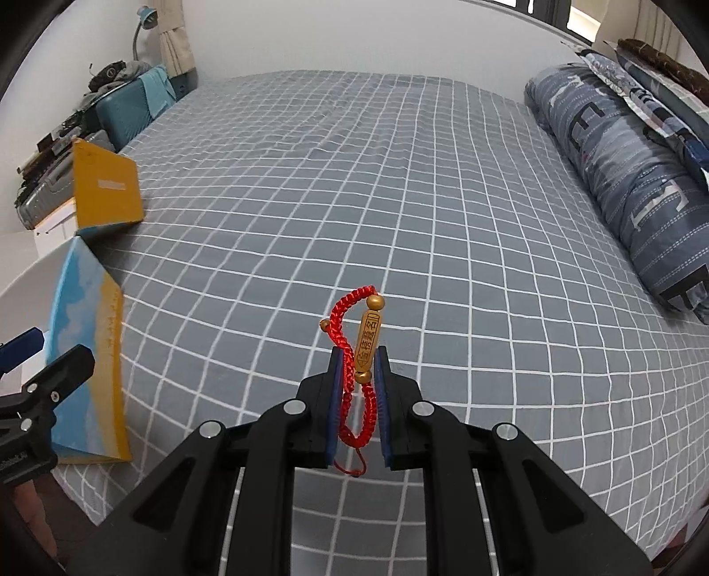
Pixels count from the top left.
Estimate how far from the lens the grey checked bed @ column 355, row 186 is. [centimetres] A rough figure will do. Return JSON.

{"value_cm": 42}

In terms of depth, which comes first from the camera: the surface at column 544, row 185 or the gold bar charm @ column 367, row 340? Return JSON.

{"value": "gold bar charm @ column 367, row 340"}

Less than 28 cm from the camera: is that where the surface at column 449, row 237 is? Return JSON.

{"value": false}

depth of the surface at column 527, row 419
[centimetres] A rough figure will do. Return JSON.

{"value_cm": 21}

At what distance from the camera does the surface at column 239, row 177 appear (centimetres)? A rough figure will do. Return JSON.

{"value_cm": 44}

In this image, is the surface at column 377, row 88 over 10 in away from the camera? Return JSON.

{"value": true}

